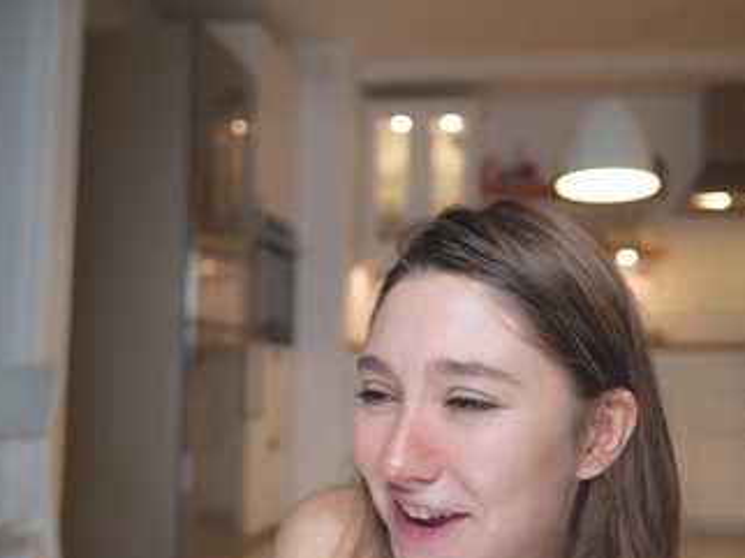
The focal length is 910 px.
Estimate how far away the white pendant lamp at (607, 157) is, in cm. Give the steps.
Opposite edges: (553, 181), (662, 181)
Actual span ≈ 27.7 cm
Span in the image = 662 − 553 = 109 px
Depth = focal length × actual span ÷ span in the image = 910 × 27.7 ÷ 109 = 231.3 cm
